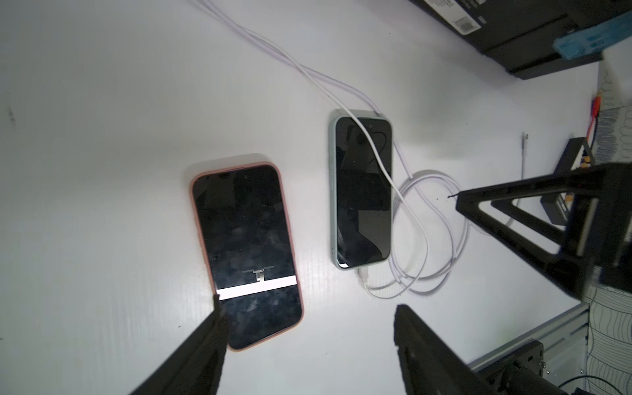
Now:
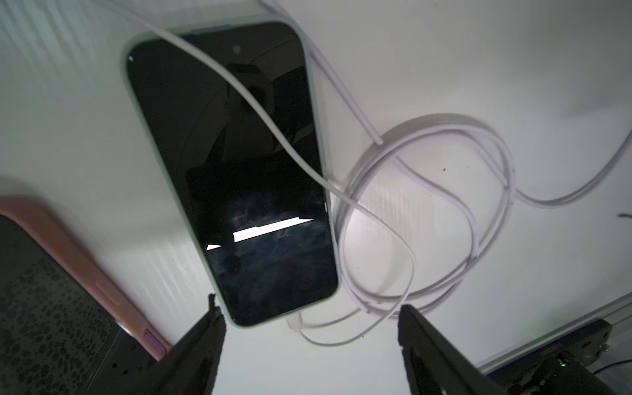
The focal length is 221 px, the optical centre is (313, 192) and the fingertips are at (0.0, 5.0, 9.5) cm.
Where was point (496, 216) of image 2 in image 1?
[463, 232]
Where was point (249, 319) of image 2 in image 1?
[345, 262]
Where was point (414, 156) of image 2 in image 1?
[424, 188]
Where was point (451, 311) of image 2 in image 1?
[443, 299]
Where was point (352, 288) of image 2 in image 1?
[394, 261]
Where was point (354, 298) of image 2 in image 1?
[393, 272]
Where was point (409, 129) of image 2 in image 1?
[422, 173]
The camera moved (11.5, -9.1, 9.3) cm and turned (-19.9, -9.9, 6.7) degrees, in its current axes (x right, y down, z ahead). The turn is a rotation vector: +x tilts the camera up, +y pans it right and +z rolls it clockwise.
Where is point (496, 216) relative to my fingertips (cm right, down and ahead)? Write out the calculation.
Match in image 1: (463, 232)
Lens distortion: small
Corrected for the turn = (463, 232) rotated by (19.9, 9.9, -6.7) degrees = (529, 131)
Shift in y = 131 - 216 = -85 px
Pixels from centre = 131 - 192 = -61 px
Depth = (focal length * move down - pixels from centre * move ahead) / shift = (221 * (-9.1) - (-61) * 9.3) / (-85) = (-2011.1 - (-567.3)) / (-85) = -1443.8 / (-85) = 17.0 cm
Right of the camera = (x - centre x) * depth / focal length = (496 - 313) * 17.0 / 221 = 14.1 cm
Down from the camera = (y - centre y) * depth / focal length = (216 - 192) * 17.0 / 221 = 1.8 cm
From the fingertips = (right, down, depth) - fingertips = (14.1, 1.8, 17.0) - (0.0, 5.0, 9.5) = (14.1, -3.2, 7.5) cm
Would the fingertips close on that exact spot? no
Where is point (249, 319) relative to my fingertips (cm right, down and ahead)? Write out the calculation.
Match in image 1: (345, 262)
Lens distortion: small
Corrected for the turn = (345, 262) rotated by (19.9, 9.9, -6.7) degrees = (387, 178)
Shift in y = 178 - 319 = -141 px
Pixels from centre = 178 - 192 = -14 px
Depth = (focal length * move down - pixels from centre * move ahead) / shift = (221 * (-9.1) - (-14) * 9.3) / (-141) = (-2011.1 - (-130.2)) / (-141) = -1880.9 / (-141) = 13.3 cm
Right of the camera: about -3.8 cm
Down from the camera: about 7.1 cm
From the fingertips = (right, down, depth) - fingertips = (-3.8, 7.1, 13.3) - (0.0, 5.0, 9.5) = (-3.8, 2.1, 3.8) cm
Would the fingertips close on that exact spot? no
